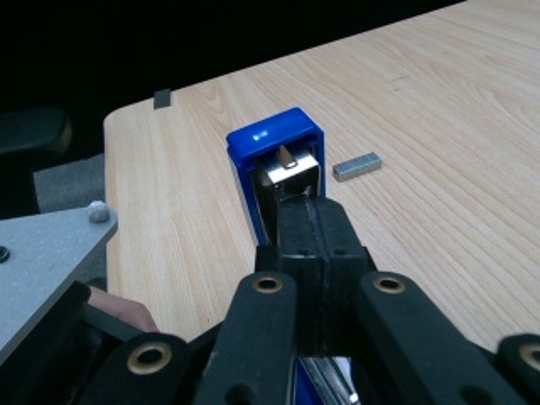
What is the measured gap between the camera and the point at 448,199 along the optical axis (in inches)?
9.74

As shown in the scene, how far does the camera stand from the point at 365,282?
7.3 centimetres

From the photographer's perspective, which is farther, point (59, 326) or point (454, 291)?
point (454, 291)

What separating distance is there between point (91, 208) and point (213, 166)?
23.2 cm

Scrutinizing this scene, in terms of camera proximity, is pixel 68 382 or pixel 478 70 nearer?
pixel 68 382

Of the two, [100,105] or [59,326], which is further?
[100,105]

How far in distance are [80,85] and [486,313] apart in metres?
0.82

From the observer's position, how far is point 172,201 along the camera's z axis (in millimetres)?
298

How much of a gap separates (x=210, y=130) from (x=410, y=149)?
19.4cm

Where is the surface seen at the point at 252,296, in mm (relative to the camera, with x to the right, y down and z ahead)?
(-3, 18, 69)

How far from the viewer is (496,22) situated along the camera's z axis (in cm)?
45.4

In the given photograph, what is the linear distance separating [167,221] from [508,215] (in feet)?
0.77

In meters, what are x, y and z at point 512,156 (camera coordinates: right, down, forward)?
(0.181, -0.035, 0.269)

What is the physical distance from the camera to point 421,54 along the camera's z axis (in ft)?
1.39

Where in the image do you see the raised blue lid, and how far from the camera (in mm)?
(274, 144), 108 mm

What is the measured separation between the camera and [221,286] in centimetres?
22.7

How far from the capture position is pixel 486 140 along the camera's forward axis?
28.6cm

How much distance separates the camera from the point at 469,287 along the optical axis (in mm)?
197
